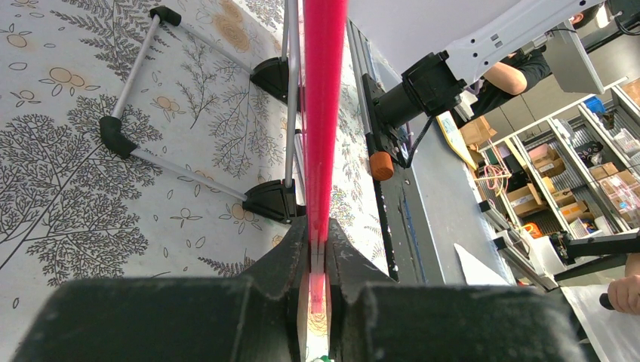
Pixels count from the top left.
The distance from the camera to the surface at (589, 180) is 3.31 meters.
Between the surface at (25, 271) and the surface at (610, 223), the nearer to the camera turns out to be the surface at (25, 271).
From the surface at (196, 215) to the surface at (549, 126) it is 4.59 meters.
As the crow flies, the surface at (610, 223) to the surface at (367, 228) is 3.90 meters.
